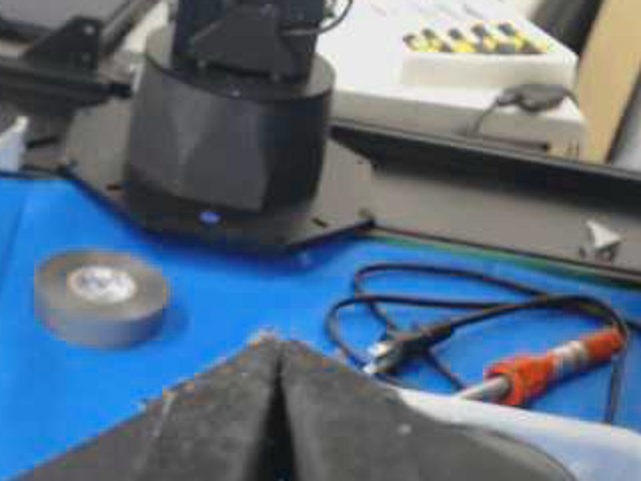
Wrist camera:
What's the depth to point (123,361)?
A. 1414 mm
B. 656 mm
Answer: B
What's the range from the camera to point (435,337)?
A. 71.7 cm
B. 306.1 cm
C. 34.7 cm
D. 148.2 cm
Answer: A
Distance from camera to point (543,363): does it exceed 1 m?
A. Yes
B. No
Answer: B
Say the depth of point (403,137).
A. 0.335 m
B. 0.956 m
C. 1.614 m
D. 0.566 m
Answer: B
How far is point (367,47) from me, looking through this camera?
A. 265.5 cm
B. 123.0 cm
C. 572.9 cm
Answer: B
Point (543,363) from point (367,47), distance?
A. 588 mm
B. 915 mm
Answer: A
